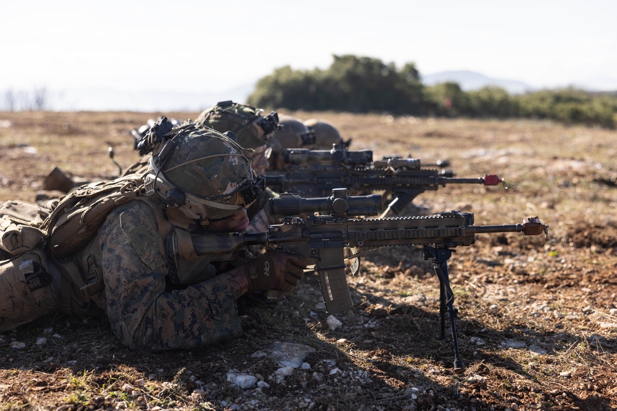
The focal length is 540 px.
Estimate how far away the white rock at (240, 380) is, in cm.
370.5
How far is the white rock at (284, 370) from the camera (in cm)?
383.2
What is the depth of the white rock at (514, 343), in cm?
446.9
